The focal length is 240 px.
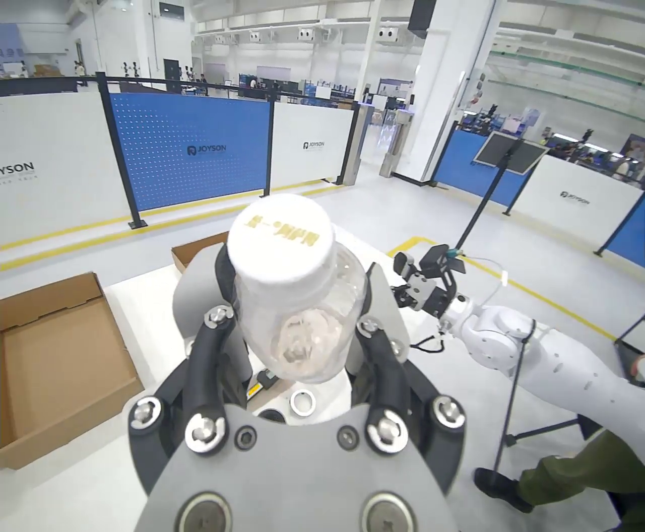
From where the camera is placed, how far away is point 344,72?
5.08 meters

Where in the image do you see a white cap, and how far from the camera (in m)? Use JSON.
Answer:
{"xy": [281, 243], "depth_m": 0.083}

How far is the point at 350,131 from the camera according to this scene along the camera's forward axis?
3670mm

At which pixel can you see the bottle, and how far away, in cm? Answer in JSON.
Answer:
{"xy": [302, 333], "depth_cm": 10.3}

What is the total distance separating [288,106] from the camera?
106.97 inches

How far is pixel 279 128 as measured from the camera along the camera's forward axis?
2.79 m

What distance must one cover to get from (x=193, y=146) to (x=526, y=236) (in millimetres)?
4497

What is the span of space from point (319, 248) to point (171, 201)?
2721mm

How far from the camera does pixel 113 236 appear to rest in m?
2.04

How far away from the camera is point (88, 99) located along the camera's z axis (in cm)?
154.8

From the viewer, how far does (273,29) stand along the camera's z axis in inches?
193.65

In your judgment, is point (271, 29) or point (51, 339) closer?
point (51, 339)

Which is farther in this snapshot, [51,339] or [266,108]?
[266,108]

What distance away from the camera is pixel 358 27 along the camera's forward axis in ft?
15.08

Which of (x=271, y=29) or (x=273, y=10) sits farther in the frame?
(x=271, y=29)

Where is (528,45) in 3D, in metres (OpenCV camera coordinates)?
(3.857, -3.860, 3.610)

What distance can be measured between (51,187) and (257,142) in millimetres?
1888

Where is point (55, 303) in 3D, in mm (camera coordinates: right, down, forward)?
(-546, 73, 492)

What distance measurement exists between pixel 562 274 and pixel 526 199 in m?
1.83
